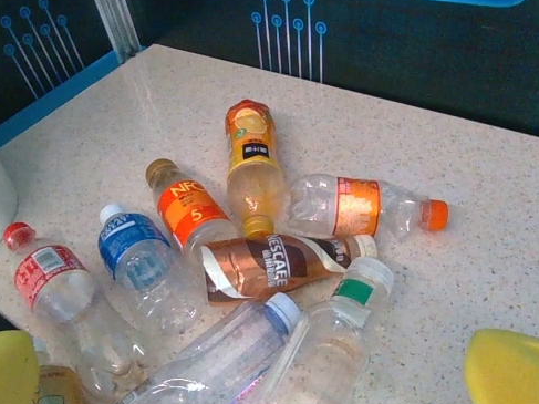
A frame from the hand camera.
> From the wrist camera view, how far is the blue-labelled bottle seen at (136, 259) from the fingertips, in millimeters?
About 317 mm
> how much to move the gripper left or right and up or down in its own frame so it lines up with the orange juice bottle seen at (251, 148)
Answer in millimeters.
Right: 7 mm, then down: 98 mm
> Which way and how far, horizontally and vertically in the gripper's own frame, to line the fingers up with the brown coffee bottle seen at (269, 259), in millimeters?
Right: 21 mm, then down: 149 mm
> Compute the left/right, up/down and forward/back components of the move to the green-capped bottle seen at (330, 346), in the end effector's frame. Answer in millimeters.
Right: 65 mm, then down: 183 mm, then forward: 178 mm
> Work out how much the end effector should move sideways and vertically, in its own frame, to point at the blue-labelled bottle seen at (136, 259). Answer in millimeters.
Left: 99 mm, then down: 157 mm
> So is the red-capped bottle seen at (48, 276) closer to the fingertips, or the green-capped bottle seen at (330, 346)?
The green-capped bottle
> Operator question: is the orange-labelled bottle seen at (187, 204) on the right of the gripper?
No
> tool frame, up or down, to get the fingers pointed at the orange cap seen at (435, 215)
Down
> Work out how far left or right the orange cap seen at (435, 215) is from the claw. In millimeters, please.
Right: 185 mm
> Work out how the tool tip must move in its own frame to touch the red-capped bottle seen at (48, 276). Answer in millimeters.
Left: 180 mm, then down: 170 mm, then forward: 249 mm
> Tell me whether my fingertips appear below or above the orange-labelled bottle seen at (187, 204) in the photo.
Below
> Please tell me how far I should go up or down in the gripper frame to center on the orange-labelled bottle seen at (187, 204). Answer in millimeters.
Down: 132 mm
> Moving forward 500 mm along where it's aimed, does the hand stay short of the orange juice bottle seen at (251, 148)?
No
